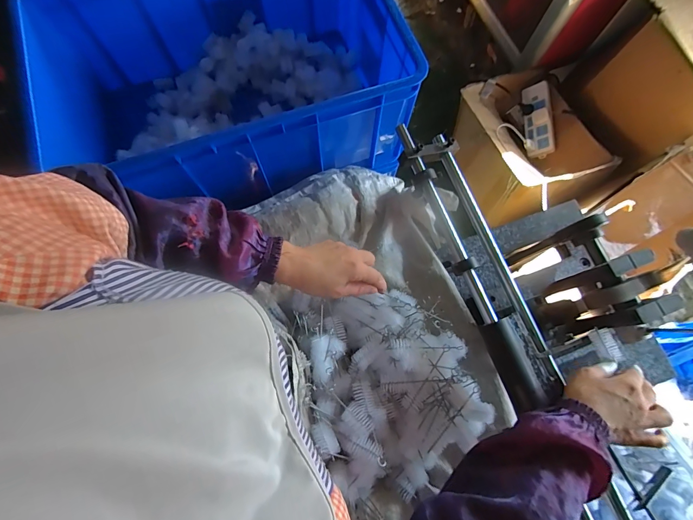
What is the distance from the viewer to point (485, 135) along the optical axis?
1106 mm

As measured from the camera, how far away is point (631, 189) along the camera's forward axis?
103.3 centimetres

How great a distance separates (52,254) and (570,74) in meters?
1.617

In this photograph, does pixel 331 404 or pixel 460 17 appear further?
pixel 460 17

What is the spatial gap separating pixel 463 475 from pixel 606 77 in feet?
3.877

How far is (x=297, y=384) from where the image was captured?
17.00 inches

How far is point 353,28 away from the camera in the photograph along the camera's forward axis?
900 mm

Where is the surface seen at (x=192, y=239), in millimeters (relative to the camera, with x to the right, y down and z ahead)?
(-164, -22, 381)

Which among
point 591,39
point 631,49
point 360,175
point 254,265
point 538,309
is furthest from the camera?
point 591,39

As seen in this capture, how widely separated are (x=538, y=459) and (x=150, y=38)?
98.8cm

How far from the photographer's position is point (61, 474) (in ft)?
0.363

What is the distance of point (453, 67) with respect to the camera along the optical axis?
4.836 feet

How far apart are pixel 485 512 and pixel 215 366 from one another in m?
0.284

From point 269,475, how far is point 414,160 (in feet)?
1.405

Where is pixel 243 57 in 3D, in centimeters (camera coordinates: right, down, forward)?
(-22.4, -43.8, 77.6)

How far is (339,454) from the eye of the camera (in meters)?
0.430

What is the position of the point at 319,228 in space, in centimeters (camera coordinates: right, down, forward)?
(-4.2, -4.9, 56.0)

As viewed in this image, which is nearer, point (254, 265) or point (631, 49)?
point (254, 265)

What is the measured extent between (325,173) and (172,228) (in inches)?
14.20

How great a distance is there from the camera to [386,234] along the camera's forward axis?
1.913 ft

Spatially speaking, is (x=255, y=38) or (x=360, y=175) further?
(x=255, y=38)

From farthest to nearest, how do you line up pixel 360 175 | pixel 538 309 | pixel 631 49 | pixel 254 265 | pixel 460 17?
1. pixel 460 17
2. pixel 631 49
3. pixel 360 175
4. pixel 538 309
5. pixel 254 265

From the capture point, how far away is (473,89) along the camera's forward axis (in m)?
1.191
